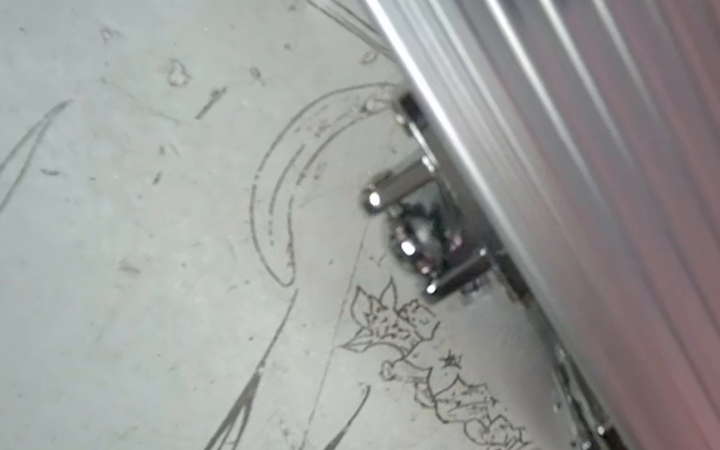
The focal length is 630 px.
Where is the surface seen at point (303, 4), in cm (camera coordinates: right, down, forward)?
(-0.9, -4.0, 12.8)

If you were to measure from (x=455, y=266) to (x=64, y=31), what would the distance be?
0.084 m

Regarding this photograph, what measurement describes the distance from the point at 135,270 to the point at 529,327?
3.24 inches

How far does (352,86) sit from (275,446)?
7.6 cm

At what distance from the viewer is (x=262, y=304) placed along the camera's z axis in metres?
0.143

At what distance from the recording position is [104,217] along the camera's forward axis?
5.57 inches

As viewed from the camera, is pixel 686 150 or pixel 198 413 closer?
pixel 686 150

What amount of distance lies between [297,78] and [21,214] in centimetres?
5.8

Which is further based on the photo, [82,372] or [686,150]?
[82,372]

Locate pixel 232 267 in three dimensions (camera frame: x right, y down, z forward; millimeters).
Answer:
(-24, 8, 142)

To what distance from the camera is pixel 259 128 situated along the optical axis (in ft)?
0.441

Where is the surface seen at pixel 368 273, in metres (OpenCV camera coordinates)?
(0.003, 0.009, 0.139)

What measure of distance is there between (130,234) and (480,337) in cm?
7.4

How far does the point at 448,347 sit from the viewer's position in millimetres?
141

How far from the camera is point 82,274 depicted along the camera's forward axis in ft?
0.475

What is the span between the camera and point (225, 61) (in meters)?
0.132

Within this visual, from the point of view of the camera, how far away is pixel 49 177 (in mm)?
141

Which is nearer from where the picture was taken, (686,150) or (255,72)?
(686,150)

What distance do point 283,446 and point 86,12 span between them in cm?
9.0

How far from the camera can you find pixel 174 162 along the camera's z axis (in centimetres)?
13.8

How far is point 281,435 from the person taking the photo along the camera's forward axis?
0.149 metres
